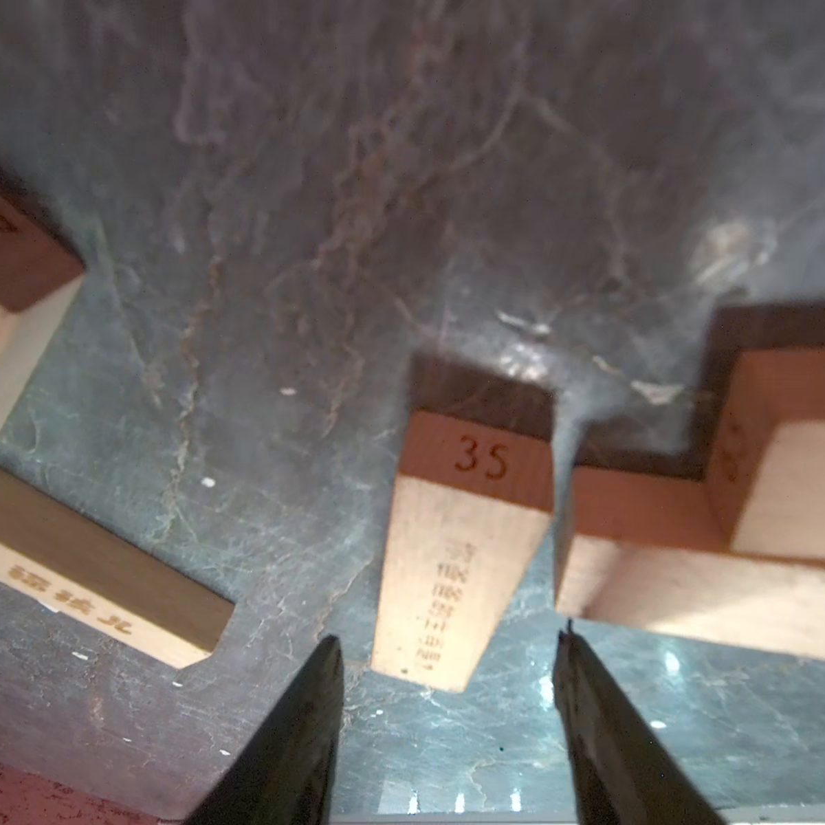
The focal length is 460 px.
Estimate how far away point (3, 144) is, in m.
0.064
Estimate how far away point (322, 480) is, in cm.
10.1
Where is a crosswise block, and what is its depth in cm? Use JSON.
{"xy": [475, 488], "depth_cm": 7.3}
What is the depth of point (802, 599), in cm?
7.4
